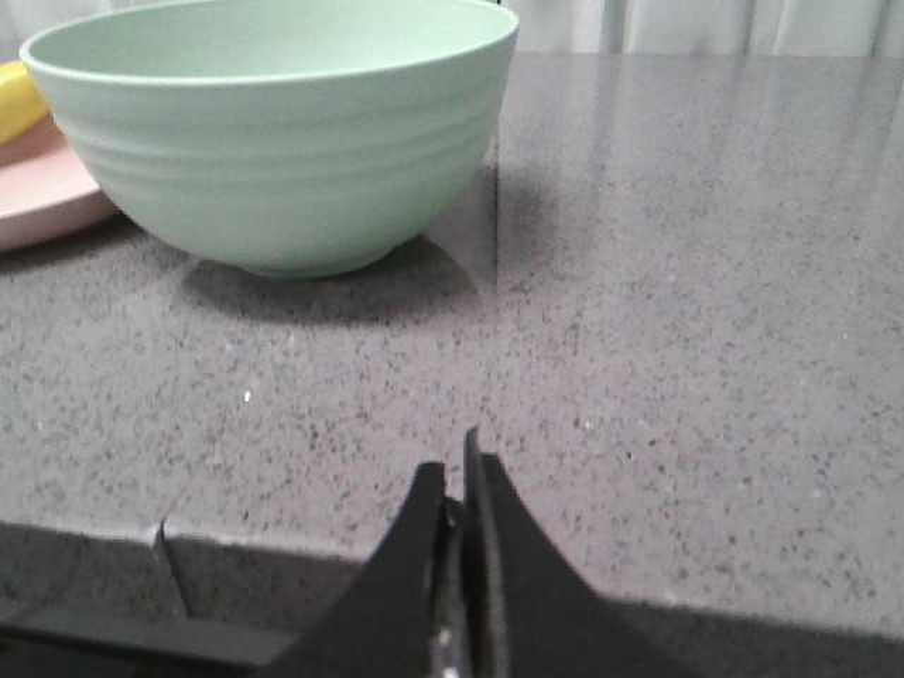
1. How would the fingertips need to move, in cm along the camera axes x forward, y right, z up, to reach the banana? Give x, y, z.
31.0, -26.1, 16.3
